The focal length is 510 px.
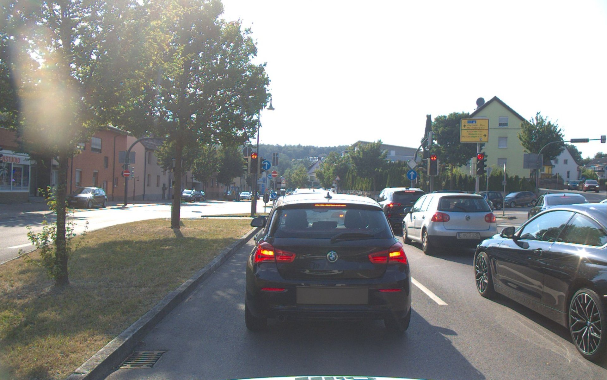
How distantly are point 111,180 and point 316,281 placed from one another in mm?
51417

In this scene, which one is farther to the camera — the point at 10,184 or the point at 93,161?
the point at 93,161

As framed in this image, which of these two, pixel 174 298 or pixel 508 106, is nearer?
pixel 174 298

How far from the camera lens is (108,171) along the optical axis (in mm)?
51252

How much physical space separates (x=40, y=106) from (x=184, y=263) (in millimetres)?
3850

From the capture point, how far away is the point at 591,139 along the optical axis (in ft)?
168

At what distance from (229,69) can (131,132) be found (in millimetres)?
5324

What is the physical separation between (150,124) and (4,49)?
961 centimetres

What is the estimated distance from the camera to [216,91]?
14.7 m

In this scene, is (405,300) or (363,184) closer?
(405,300)

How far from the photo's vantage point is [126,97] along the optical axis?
21.6 ft

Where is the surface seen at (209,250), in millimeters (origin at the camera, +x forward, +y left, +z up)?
(11530, 2228, -1358)

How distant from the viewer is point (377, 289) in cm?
481

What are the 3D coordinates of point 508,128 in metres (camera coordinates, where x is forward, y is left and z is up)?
(68.81, -26.91, 7.55)

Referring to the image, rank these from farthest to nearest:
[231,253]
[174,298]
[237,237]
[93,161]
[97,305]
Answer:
1. [93,161]
2. [237,237]
3. [231,253]
4. [174,298]
5. [97,305]

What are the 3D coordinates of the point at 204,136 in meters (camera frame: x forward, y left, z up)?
(15.63, 3.18, 1.45)

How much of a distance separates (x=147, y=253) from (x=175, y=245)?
1.66 metres

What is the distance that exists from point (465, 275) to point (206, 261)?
4.87 metres

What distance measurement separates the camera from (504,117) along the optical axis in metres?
69.2

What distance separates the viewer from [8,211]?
2950 centimetres

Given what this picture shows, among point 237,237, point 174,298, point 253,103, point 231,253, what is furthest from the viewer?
point 253,103

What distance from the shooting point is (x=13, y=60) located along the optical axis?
5783 mm

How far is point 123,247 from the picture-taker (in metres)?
12.2
